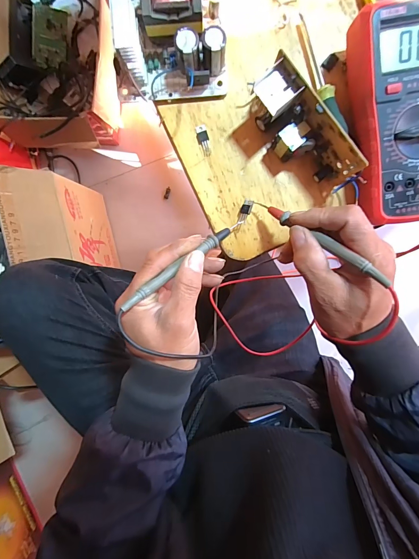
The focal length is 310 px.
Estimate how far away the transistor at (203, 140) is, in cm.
31.7
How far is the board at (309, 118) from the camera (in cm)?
28.3
